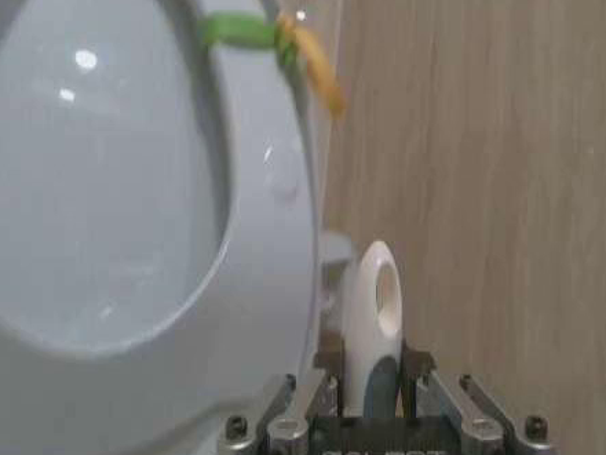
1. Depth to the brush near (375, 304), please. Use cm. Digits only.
20.1
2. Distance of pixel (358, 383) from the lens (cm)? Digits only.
19.5
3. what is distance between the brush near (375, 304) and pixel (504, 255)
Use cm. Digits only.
45.4
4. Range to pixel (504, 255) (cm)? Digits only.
58.4
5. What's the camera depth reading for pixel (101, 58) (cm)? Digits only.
41.8
